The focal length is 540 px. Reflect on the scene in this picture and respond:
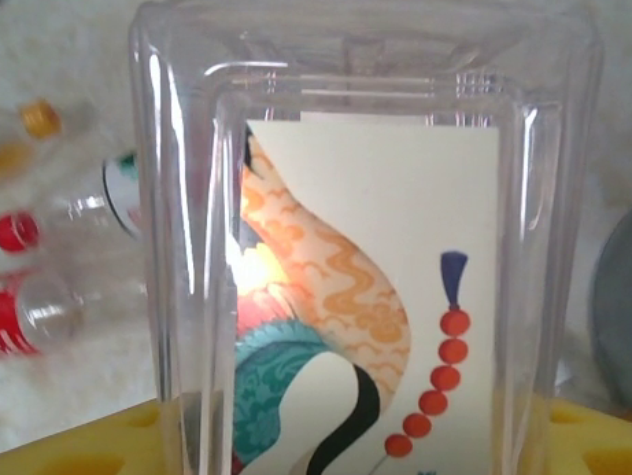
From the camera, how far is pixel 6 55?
538mm

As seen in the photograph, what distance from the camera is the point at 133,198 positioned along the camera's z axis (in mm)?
380

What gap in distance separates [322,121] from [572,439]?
54mm

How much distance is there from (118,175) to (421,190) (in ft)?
1.187

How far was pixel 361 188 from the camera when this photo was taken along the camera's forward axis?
6.0 cm

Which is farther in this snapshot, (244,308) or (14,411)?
(14,411)

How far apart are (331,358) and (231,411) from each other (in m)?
0.013

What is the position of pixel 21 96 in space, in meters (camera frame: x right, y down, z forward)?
(-0.277, -0.132, 0.515)

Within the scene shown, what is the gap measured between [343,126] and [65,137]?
19.27 inches

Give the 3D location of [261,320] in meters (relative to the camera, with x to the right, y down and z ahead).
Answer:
(-0.006, 0.010, 0.064)

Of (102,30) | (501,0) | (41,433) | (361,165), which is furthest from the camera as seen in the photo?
(102,30)

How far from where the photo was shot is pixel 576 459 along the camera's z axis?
6.7 centimetres

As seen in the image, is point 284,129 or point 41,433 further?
point 41,433

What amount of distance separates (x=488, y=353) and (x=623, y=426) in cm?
3.2

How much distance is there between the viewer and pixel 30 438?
1.316ft

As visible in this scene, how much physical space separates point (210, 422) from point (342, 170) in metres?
0.034

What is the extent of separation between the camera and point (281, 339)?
0.064m

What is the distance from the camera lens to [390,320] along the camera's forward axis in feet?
0.198

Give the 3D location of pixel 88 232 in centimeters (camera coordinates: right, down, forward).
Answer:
(-18.0, -0.4, 43.7)

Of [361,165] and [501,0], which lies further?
[501,0]

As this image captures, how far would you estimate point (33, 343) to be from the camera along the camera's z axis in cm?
37.7

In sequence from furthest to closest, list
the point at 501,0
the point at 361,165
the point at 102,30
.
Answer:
the point at 102,30, the point at 501,0, the point at 361,165

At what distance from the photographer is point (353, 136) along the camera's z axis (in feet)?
0.199
